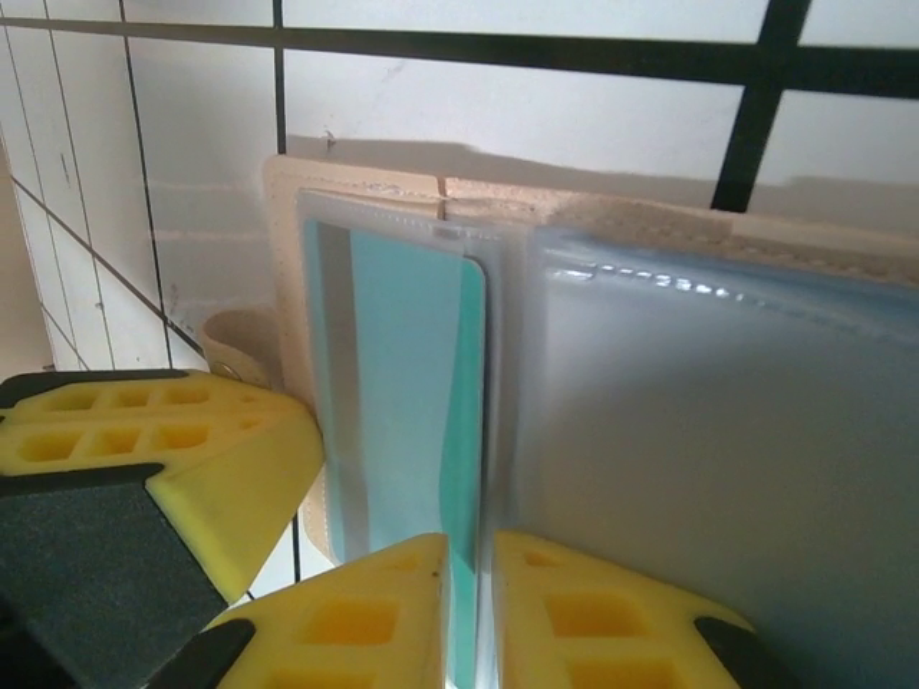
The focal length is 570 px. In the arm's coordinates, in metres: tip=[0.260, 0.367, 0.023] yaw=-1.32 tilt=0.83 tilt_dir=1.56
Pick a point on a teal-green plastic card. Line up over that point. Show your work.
Teal-green plastic card: pixel (401, 416)
Spot straight below the gripper: (485, 551)
Offset right in the picture: about -0.021 m
Offset up in the picture: about 0.018 m
Picture right, in the arm's axes = (cos(yaw), sin(yaw)) = (cos(-1.32), sin(-1.32)) = (0.248, -0.969)
Picture up, in the arm's axes = (-sin(yaw), cos(yaw)) = (0.969, 0.248)
Move = offset right * picture right + offset up * picture up = -0.021 * (0.248, -0.969) + 0.018 * (0.969, 0.248) = (0.012, 0.025) m
Target = tip + move = (0.260, 0.367) + (0.012, 0.025) = (0.272, 0.392) m
Distance to move = sqrt(0.012^2 + 0.025^2) = 0.028 m
Already lined up (within 0.02 m)? 0.028 >= 0.02, so no
